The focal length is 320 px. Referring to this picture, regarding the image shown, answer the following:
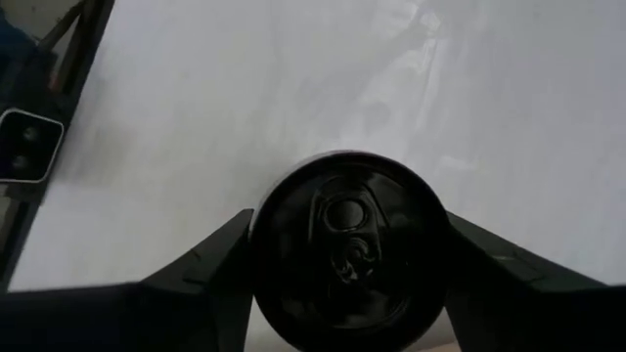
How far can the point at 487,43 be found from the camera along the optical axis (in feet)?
0.835

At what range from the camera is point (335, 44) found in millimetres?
245

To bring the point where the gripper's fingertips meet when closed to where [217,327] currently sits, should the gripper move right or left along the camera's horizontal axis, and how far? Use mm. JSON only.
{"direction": "left", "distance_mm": 29}

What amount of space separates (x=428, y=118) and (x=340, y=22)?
0.331 feet

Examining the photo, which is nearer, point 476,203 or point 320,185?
point 320,185

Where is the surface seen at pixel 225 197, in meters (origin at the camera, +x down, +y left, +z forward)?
(0.015, 0.062, 0.236)

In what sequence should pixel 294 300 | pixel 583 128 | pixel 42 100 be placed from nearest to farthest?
1. pixel 294 300
2. pixel 42 100
3. pixel 583 128

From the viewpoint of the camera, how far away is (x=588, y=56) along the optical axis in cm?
26.1

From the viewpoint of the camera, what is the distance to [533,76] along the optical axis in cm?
25.7

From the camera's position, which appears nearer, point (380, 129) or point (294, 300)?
point (294, 300)

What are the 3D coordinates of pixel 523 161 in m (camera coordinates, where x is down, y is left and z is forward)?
(-0.012, -0.171, 0.255)

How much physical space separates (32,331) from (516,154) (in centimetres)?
29.6

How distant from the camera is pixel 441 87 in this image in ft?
0.822

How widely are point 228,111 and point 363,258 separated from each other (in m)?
0.181

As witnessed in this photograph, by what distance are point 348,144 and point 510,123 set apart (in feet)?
0.434

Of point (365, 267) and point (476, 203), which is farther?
point (476, 203)

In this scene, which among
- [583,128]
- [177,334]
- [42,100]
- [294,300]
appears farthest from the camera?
[583,128]

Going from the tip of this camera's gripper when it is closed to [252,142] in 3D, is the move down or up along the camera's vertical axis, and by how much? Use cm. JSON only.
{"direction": "up", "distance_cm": 4.4}

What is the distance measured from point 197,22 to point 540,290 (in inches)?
10.10

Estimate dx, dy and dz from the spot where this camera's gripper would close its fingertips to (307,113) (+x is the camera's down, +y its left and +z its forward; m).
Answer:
(-0.065, 0.013, 0.133)

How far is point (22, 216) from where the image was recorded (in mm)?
224

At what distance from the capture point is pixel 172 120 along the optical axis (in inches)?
9.20

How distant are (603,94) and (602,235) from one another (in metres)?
0.116

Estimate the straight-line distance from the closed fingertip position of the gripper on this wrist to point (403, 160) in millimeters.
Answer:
153

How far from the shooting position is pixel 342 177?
0.090 metres

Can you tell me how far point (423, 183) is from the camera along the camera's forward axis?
91mm

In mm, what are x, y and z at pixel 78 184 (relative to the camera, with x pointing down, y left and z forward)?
(6, 166, 228)
